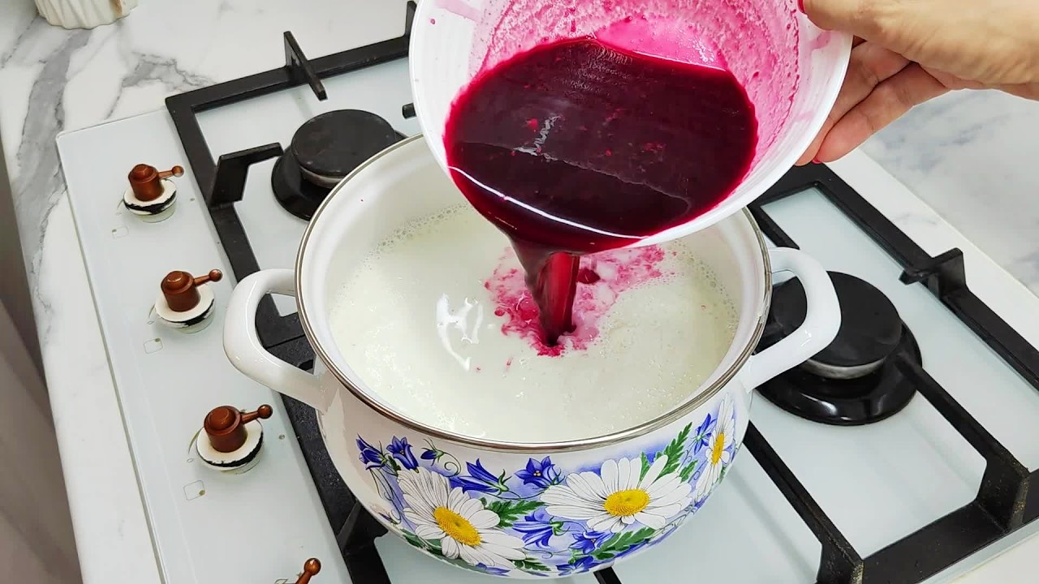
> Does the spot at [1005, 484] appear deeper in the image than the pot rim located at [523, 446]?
Yes.
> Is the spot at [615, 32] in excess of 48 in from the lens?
No.
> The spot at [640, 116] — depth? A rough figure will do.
75 cm.
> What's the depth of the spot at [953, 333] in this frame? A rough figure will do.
89 cm.
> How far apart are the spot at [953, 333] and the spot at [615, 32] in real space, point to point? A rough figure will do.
30 cm.
